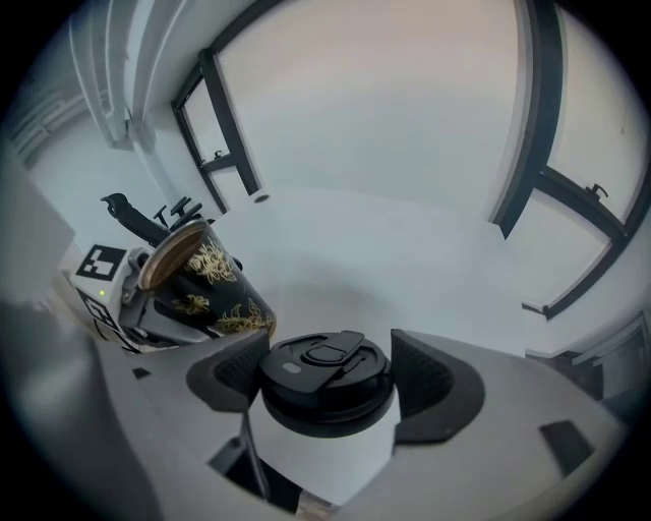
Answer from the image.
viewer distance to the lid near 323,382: 2.4 inches
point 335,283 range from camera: 10.5 inches
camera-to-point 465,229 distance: 11.8 inches
